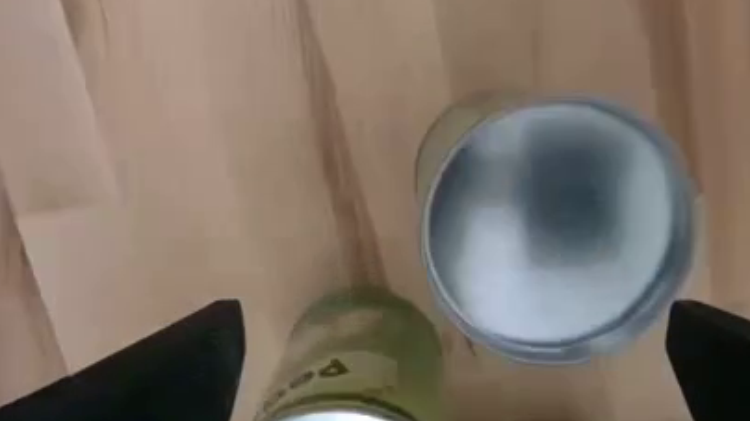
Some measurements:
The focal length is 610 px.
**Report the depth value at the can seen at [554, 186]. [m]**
I'd say 0.133 m.

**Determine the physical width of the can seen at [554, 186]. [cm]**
I'd say 6.1 cm.

